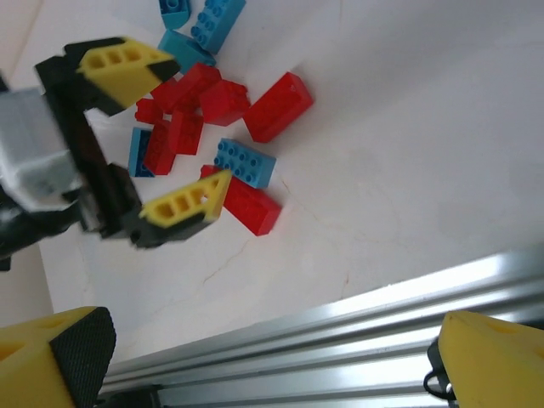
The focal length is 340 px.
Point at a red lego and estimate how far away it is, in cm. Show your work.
Position in the image: (287, 99)
Edges: (251, 134), (303, 84)
Apparent size = sqrt((303 - 251)**2 + (134 - 84)**2) = 72 px
Physical size ~ 6.7 cm
Depth = focal length * physical size / apparent size = 340 * 6.7 / 72 = 31.6 cm
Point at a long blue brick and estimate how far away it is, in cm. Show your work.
Position in the image: (140, 135)
Edges: (141, 128), (141, 177)
Apparent size = 177 - 128 = 49 px
Physical size ~ 6.5 cm
Depth = focal length * physical size / apparent size = 340 * 6.5 / 49 = 45.1 cm
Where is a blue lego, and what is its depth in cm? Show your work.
Position in the image: (252, 166)
Edges: (237, 177), (250, 148)
Apparent size = sqrt((250 - 237)**2 + (177 - 148)**2) = 32 px
Physical size ~ 3.2 cm
Depth = focal length * physical size / apparent size = 340 * 3.2 / 32 = 34.0 cm
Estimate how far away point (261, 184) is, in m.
0.330
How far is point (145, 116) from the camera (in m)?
0.431
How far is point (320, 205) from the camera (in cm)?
30.5
